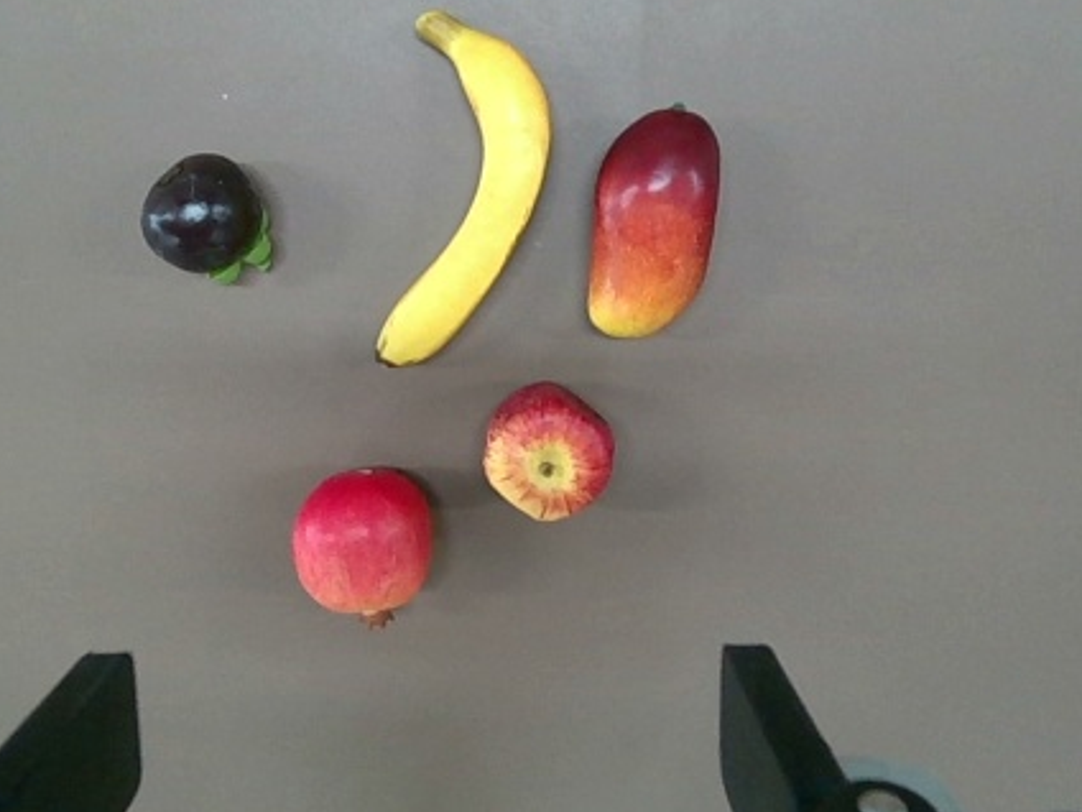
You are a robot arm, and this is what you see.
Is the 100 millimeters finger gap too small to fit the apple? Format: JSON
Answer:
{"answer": false}
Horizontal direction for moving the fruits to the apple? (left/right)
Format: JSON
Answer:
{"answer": "right"}
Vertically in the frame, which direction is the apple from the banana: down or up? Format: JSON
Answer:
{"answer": "down"}
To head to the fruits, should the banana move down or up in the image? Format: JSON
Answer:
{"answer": "down"}
